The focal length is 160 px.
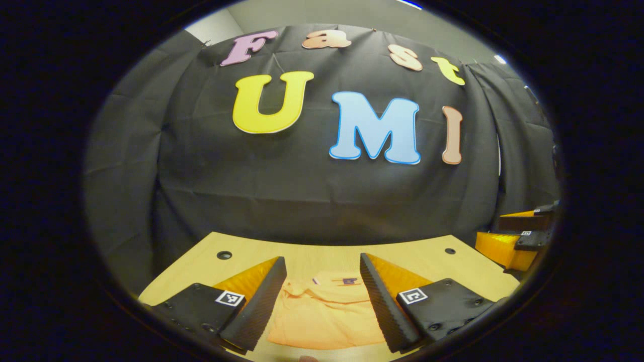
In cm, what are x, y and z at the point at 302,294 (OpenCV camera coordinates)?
(-5.1, 32.5, 32.3)

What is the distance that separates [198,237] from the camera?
62.5 centimetres

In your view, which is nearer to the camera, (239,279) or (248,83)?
(239,279)

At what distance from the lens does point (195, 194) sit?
0.60 meters

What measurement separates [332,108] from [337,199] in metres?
0.43

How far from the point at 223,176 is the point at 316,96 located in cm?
55.6

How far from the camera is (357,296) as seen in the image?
0.31 meters

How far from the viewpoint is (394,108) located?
1.947 ft

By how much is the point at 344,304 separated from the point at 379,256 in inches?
10.89

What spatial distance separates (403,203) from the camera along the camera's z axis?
62.3 centimetres

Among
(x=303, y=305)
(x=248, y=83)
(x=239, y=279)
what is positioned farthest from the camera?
(x=248, y=83)

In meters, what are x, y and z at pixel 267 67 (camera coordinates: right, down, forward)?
(-0.273, -0.660, 0.559)

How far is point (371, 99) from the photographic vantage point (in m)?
0.60

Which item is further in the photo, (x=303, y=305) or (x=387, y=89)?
(x=387, y=89)

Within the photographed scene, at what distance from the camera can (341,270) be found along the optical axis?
0.44m

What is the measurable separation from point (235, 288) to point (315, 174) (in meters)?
0.56

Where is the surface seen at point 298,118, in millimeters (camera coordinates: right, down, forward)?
(-99, -306, 599)

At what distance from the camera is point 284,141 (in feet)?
1.99

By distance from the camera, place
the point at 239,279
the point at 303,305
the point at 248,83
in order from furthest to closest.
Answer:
1. the point at 248,83
2. the point at 303,305
3. the point at 239,279

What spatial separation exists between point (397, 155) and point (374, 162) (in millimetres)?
114

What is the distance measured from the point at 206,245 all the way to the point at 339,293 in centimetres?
52.1

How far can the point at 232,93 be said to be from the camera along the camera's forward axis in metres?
0.56

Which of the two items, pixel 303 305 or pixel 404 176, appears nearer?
pixel 303 305
